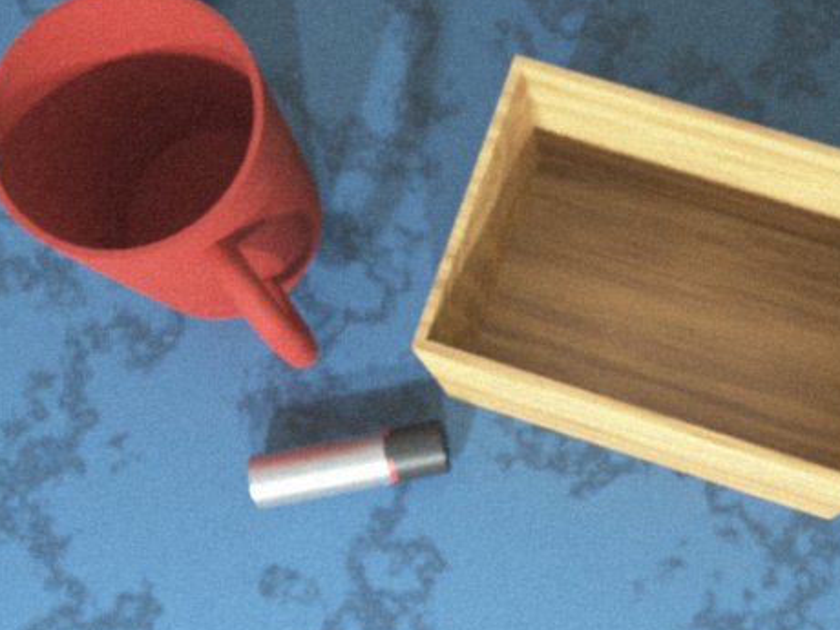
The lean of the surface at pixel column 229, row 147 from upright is 90°.
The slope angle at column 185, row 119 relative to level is 86°.
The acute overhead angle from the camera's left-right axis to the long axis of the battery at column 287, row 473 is 10°.
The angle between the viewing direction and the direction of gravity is 16°.
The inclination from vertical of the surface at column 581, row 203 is 90°.
